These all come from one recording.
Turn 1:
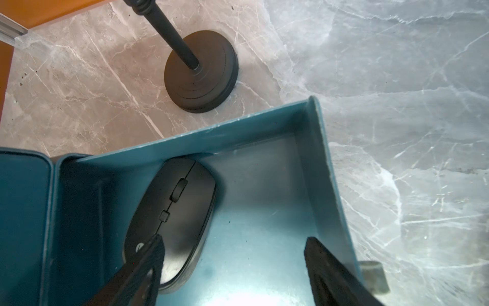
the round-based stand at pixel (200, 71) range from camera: 23.9 cm
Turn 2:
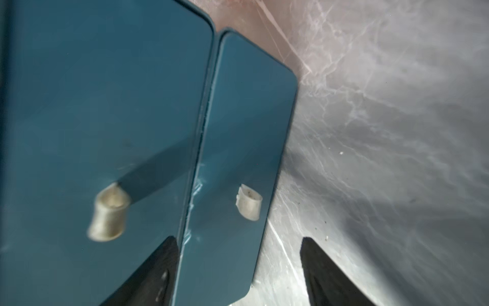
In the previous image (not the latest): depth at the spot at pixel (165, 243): 16.0 cm
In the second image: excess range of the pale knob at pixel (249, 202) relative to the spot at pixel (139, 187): 2.2 cm
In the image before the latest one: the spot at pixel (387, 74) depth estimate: 19.3 cm
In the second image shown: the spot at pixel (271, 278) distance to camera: 14.3 cm
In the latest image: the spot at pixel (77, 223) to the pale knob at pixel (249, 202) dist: 8.4 cm
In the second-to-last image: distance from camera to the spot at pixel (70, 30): 36.4 cm
